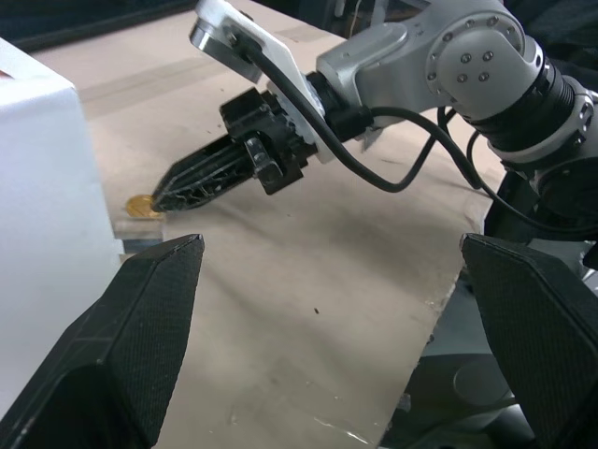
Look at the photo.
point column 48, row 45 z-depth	15.3 inches
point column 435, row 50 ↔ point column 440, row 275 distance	5.8 inches
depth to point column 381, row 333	8.6 inches
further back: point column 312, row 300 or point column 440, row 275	point column 440, row 275
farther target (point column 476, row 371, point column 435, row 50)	point column 476, row 371
